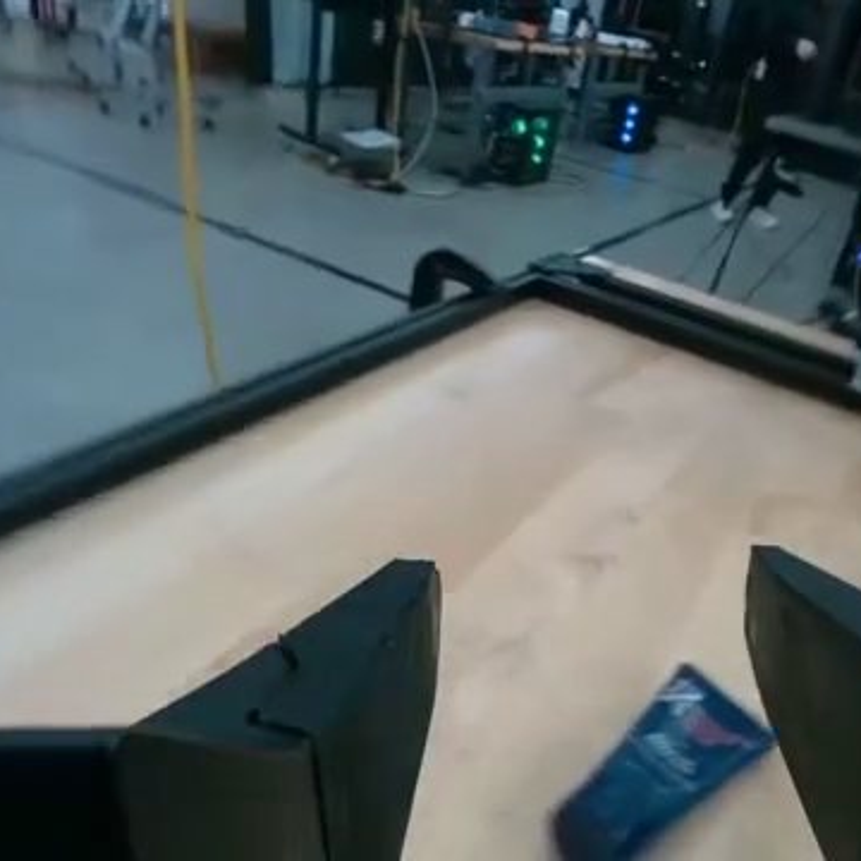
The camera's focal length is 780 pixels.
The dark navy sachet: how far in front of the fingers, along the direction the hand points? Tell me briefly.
Roughly 125 mm.

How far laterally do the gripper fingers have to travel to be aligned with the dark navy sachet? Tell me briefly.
From here, 52 mm right.

